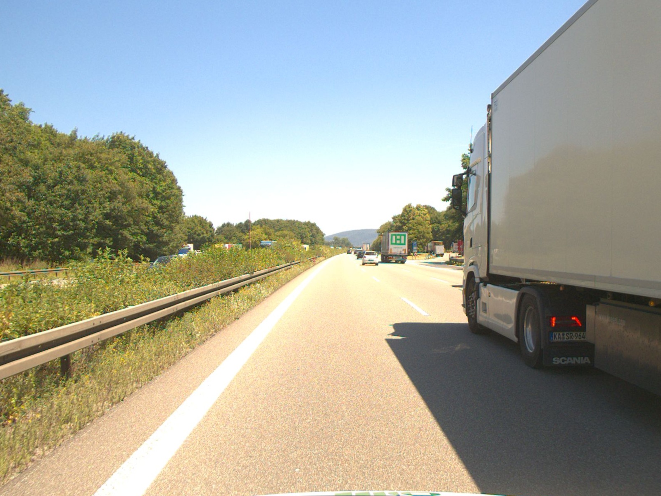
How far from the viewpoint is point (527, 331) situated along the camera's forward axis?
9.18m

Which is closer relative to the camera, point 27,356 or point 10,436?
point 10,436

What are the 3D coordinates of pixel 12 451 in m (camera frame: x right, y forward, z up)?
(-2.40, 5.12, -1.46)

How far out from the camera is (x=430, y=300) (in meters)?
20.8

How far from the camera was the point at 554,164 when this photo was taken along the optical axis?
8.00 m

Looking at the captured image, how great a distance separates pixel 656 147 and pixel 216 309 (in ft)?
36.1

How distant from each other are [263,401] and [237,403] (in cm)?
26

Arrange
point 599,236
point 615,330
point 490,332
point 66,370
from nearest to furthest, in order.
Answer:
point 599,236
point 615,330
point 66,370
point 490,332

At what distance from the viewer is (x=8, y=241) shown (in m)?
62.7

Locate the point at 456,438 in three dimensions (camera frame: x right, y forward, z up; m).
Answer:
(1.04, 5.48, -1.50)

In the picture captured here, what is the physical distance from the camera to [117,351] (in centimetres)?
818

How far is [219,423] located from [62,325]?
2.63 m

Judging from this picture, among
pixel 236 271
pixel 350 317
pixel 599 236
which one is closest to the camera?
pixel 599 236

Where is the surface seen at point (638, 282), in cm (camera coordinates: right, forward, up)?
(272, 579, -28)

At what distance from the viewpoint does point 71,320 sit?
7.53 m

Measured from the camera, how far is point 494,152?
453 inches

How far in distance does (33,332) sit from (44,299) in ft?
1.50

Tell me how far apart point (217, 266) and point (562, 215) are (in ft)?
42.8

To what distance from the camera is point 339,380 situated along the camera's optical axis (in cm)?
788

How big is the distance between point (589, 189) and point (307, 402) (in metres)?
3.61

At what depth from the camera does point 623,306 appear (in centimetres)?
734

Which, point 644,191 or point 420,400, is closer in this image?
point 644,191

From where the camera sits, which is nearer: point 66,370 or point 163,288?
point 66,370
